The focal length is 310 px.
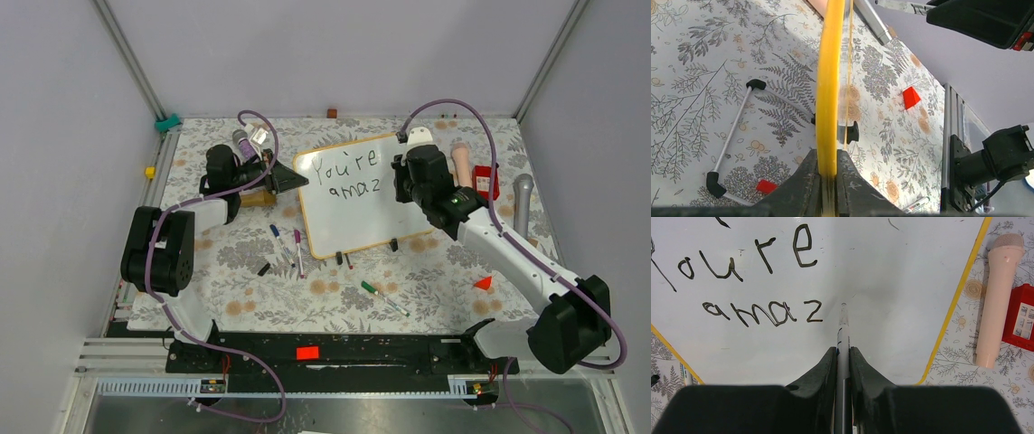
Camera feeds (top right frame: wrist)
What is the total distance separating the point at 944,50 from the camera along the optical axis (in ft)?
2.701

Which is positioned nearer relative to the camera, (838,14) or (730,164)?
(838,14)

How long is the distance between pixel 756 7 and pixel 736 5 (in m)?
0.037

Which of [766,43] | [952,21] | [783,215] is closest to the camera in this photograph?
[783,215]

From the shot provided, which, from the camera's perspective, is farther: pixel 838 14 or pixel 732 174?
pixel 732 174

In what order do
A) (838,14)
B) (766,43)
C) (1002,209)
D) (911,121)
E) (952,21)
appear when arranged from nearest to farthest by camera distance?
(838,14), (952,21), (766,43), (911,121), (1002,209)

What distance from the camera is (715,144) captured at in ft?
0.993

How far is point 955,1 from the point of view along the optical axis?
0.281 m

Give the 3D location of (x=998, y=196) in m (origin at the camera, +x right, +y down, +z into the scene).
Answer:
(0.370, 0.211, 0.727)

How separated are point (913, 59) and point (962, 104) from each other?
210 mm

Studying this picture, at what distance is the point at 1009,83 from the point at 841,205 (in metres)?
0.884

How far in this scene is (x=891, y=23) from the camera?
80.6 centimetres

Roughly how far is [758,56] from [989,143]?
1.459 feet

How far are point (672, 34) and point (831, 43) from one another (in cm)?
30.5

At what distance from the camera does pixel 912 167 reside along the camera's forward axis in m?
0.536

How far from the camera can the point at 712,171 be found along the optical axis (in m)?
0.286

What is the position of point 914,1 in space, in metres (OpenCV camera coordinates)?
(0.174, -0.264, 0.763)

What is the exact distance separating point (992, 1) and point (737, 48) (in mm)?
291

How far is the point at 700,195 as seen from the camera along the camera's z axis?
268 mm

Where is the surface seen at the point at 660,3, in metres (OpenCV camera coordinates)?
(-0.208, -0.120, 0.342)

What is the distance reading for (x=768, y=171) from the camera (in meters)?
0.331

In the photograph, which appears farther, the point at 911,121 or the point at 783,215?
the point at 911,121

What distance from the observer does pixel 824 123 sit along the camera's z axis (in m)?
0.097
